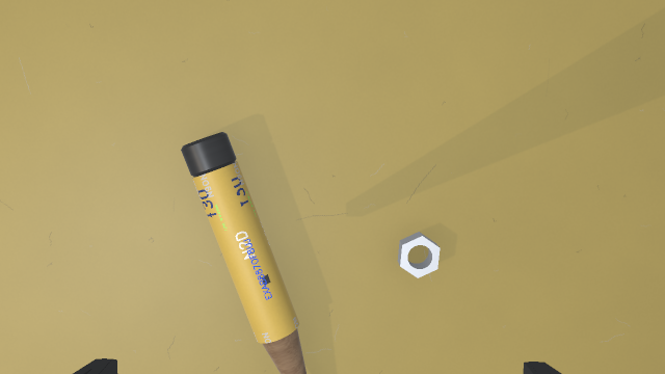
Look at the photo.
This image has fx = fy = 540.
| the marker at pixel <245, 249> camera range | 17.2 centimeters. |
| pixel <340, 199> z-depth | 18.5 centimeters. |
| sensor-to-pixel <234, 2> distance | 17.6 centimeters. |
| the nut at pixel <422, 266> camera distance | 18.4 centimeters. |
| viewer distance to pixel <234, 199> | 17.0 centimeters. |
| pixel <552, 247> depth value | 18.9 centimeters. |
